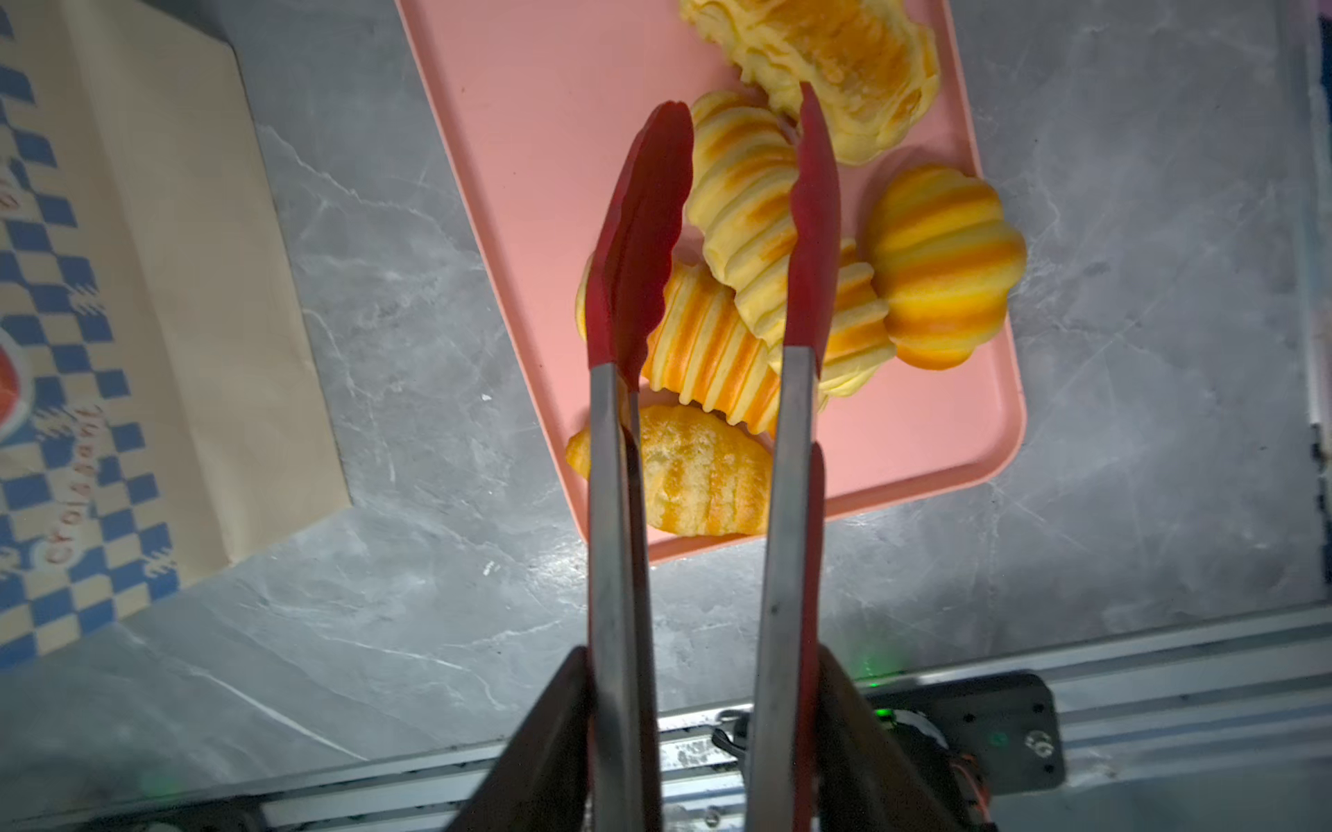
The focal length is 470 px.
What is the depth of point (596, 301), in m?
0.114
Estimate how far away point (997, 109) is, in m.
0.241
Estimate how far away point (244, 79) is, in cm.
28.7
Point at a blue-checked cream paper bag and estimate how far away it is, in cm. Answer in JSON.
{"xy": [168, 460], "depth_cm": 23.1}
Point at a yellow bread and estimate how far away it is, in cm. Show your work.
Location: (705, 463)
Endpoints: (705, 413), (705, 534)
Apparent size = 534 − 413 = 121 px
True size ≈ 6.2 cm
Distance from the camera = focal length × true size / apparent size = 470 × 6.2 / 121 = 24.1 cm
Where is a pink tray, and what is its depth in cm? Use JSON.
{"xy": [548, 79], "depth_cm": 26.1}
